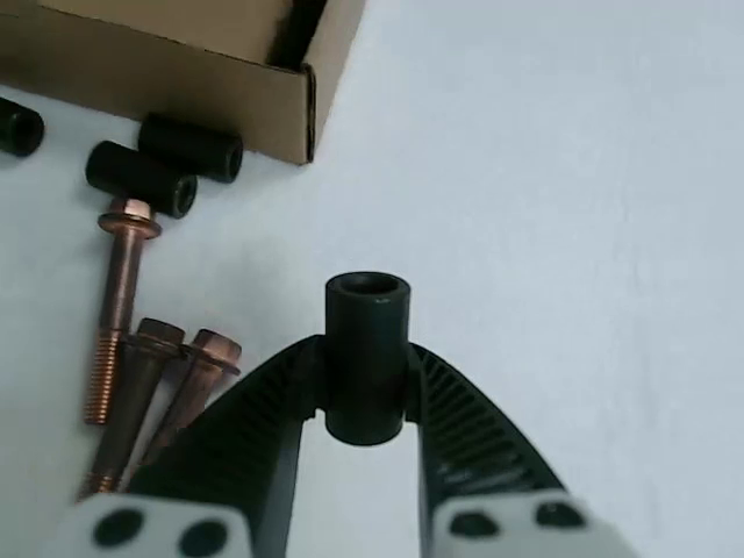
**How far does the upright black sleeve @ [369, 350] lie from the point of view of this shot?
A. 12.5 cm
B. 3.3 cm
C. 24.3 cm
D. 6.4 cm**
A.

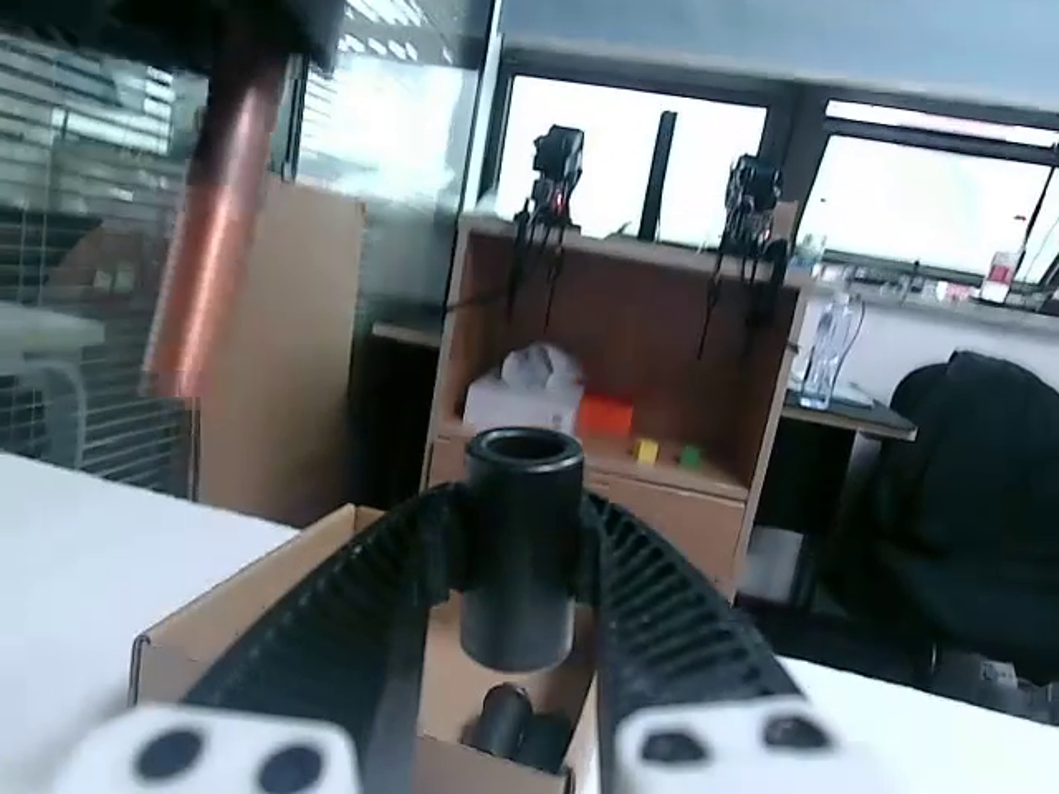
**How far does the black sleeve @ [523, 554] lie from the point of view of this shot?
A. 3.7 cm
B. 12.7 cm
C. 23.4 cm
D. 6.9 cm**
B.

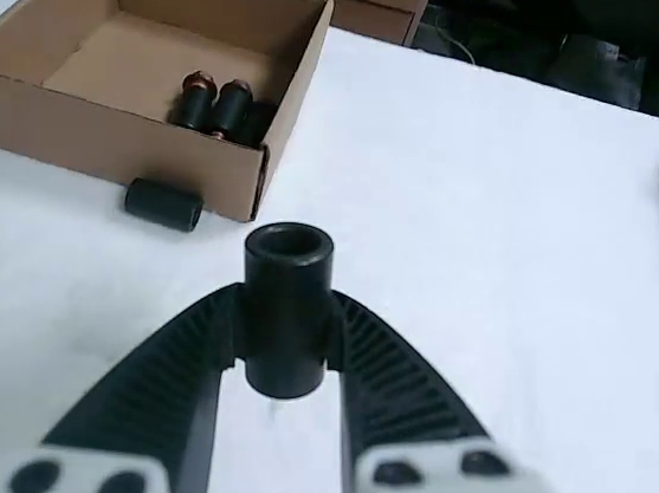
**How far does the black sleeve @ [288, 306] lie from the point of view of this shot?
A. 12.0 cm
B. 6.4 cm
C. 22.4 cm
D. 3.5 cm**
A.

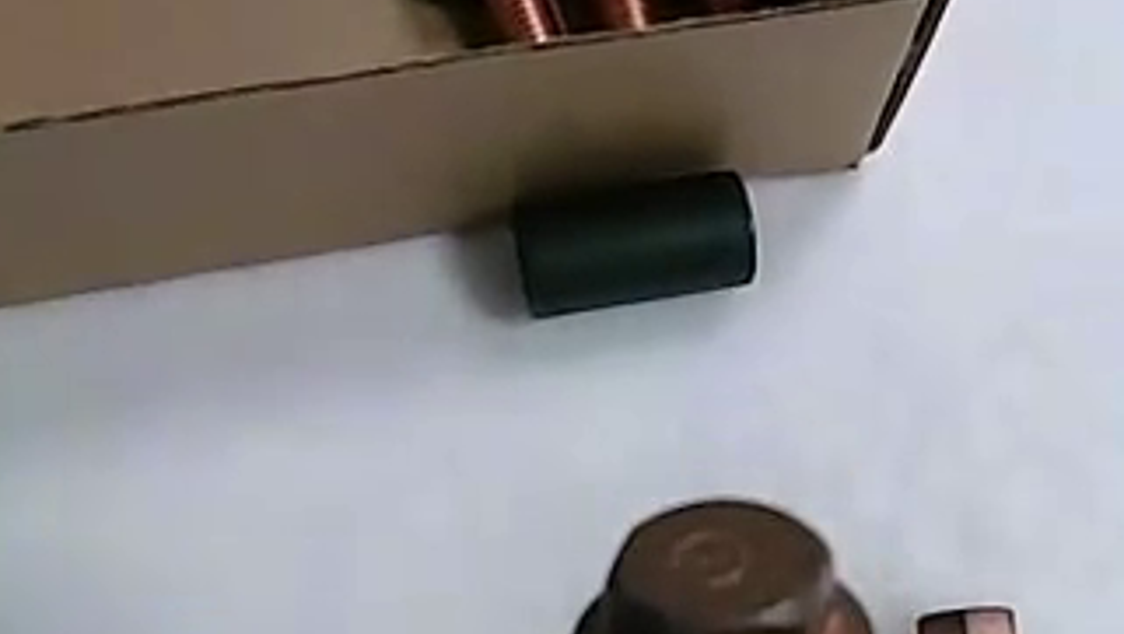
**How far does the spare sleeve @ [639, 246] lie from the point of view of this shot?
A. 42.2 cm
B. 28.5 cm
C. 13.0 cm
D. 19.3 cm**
B.

